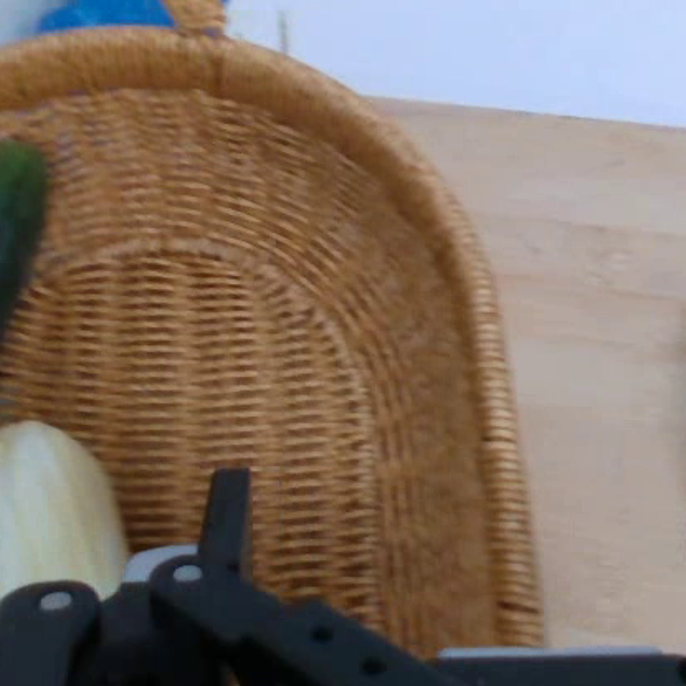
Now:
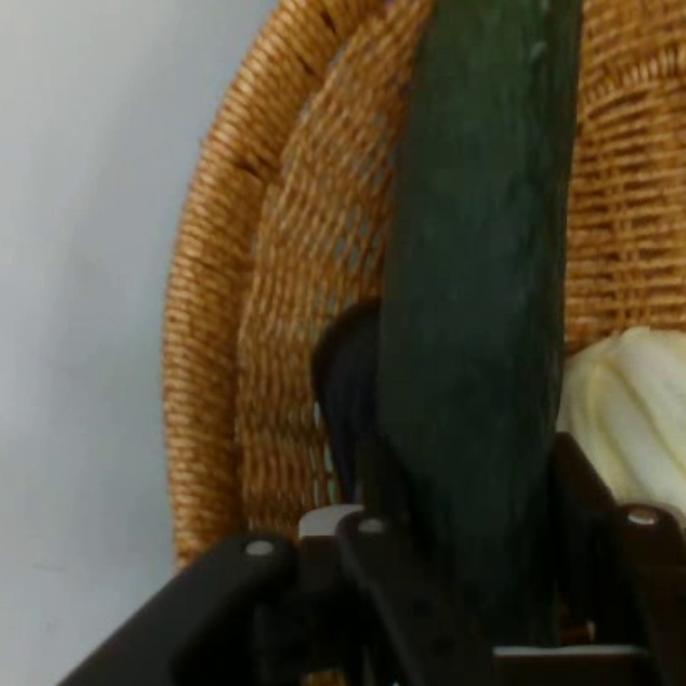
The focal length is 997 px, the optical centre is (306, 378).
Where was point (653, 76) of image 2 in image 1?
[112, 256]
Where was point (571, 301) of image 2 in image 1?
[24, 400]
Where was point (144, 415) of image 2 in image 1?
out of view
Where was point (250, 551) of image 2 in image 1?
on the gripper
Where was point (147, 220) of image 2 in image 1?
out of view
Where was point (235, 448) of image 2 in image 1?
out of view
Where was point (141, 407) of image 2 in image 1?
out of view
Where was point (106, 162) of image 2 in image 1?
out of view
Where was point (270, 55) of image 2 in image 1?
out of view
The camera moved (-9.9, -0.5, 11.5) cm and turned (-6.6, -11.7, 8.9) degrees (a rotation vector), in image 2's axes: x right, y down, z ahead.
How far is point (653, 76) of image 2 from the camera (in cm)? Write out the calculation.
Same point in image 1: (112, 256)
Lens distortion: small
Corrected for the turn = (112, 256) rotated by (6.6, 11.7, -8.9) degrees = (290, 157)
Parallax in x = 290 - 653 = -363 px
Pixels from centre = 290 - 306 = -16 px
Depth = (focal length * move right - pixels from centre * move ahead) / parallax = (997 * (-9.9) - (-16) * 11.5) / (-363) = (-9870.3 - (-184)) / (-363) = -9686.3 / (-363) = 26.7 cm
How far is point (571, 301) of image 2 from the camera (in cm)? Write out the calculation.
Same point in image 1: (24, 400)
Lens distortion: small
Corrected for the turn = (24, 400) rotated by (6.6, 11.7, -8.9) degrees = (231, 313)
Parallax in x = 231 - 571 = -340 px
Pixels from centre = 231 - 306 = -75 px
Depth = (focal length * move right - pixels from centre * move ahead) / parallax = (997 * (-9.9) - (-75) * 11.5) / (-340) = (-9870.3 - (-862.5)) / (-340) = -9007.8 / (-340) = 26.5 cm
